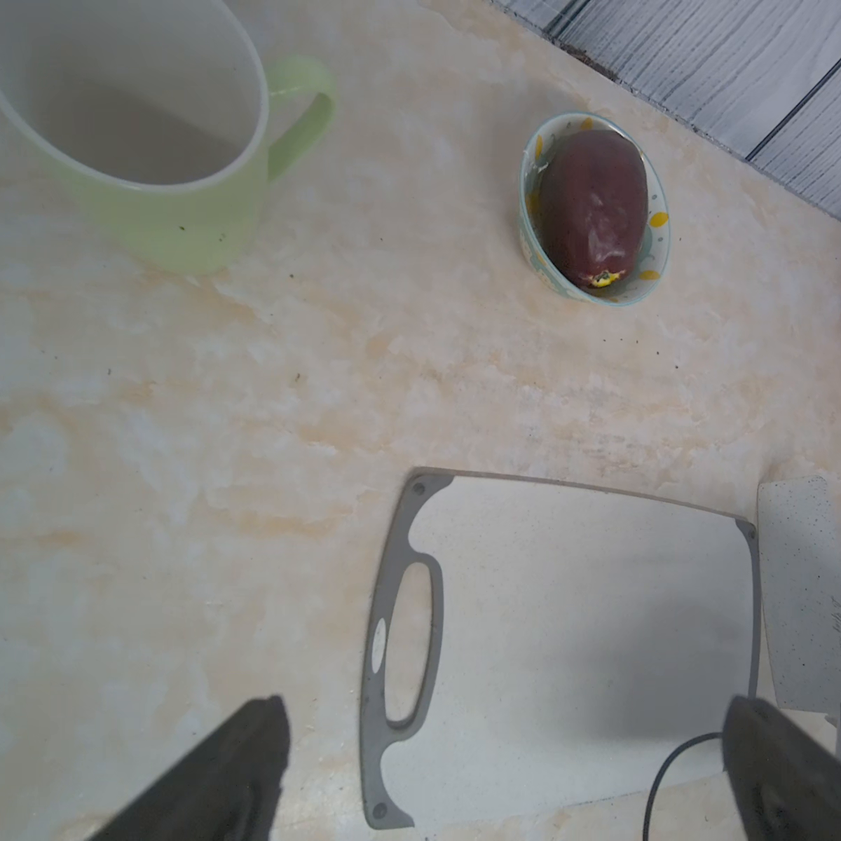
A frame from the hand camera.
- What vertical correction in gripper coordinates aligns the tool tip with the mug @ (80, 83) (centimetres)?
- The gripper's vertical error to the mug @ (80, 83), expressed in its own frame, is 12.1 centimetres up.
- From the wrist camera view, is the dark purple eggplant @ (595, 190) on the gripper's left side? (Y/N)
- N
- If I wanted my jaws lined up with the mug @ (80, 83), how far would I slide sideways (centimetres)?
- Close to 15.8 centimetres left.
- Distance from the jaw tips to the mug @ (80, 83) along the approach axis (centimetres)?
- 16.0 centimetres.
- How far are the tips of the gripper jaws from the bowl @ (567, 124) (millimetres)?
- 322 millimetres in a straight line.
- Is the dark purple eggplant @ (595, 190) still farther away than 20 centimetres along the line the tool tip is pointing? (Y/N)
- Y
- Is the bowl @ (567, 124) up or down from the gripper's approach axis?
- In gripper coordinates, the vertical direction toward the bowl @ (567, 124) is up.
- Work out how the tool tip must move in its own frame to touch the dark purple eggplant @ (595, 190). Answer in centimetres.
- Move the gripper 6.5 centimetres right, 8.4 centimetres up and 25.5 centimetres forward.
